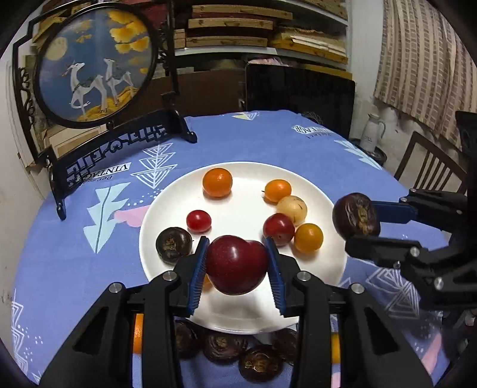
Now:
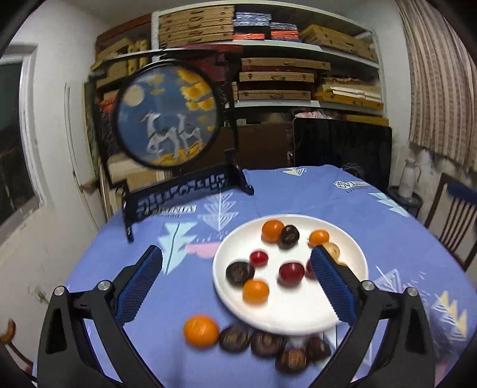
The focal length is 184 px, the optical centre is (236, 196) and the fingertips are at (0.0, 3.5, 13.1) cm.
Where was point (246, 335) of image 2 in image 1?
[192, 333]
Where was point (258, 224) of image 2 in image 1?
[198, 175]
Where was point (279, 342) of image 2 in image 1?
[237, 341]
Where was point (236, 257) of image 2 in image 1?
[169, 222]
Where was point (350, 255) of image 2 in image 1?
[321, 212]
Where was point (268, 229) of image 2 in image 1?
[211, 181]
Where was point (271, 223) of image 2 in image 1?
[214, 173]
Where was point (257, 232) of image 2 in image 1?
[197, 186]
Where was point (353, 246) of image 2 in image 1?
[323, 200]
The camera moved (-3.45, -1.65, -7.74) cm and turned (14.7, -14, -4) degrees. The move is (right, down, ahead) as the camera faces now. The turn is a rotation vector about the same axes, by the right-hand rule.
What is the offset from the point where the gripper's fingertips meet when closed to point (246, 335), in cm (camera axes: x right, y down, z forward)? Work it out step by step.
Match in image 1: (192, 333)
Lens distortion: noticeable, but triangulation still works here
Without the rotation = (192, 333) rotated by (-14.7, 14, 4) degrees = (219, 414)
Shift in y = 414 - 335 = 79 px
Pixels from centre = 414 - 196 = 218 px
Depth = (focal length * move down - pixels from centre * move ahead) / shift = (184 * (-1.65) - 218 * (-7.74)) / 79 = (-303.6 - (-1687.32)) / 79 = 1383.72 / 79 = 17.5 cm
Right of the camera: about 1.3 cm
Down from the camera: about 16.9 cm
From the fingertips = (right, down, depth) - fingertips = (1.3, 16.9, 17.5) - (0.0, 3.5, 13.1) = (1.3, 13.4, 4.4) cm
Between the fingers? no
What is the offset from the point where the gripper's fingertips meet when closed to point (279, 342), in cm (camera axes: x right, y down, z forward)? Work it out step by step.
Match in image 1: (237, 341)
Lens distortion: noticeable, but triangulation still works here
Without the rotation = (237, 341) rotated by (-14.7, 14, 4) degrees = (275, 448)
Shift in y = 448 - 342 = 106 px
Pixels from centre = 448 - 196 = 252 px
Depth = (focal length * move down - pixels from centre * move ahead) / shift = (184 * (-1.65) - 252 * (-7.74)) / 106 = (-303.6 - (-1950.48)) / 106 = 1646.88 / 106 = 15.5 cm
Right of the camera: about 5.0 cm
Down from the camera: about 16.7 cm
From the fingertips = (right, down, depth) - fingertips = (5.0, 16.7, 15.5) - (0.0, 3.5, 13.1) = (5.0, 13.2, 2.4) cm
Between the fingers? no
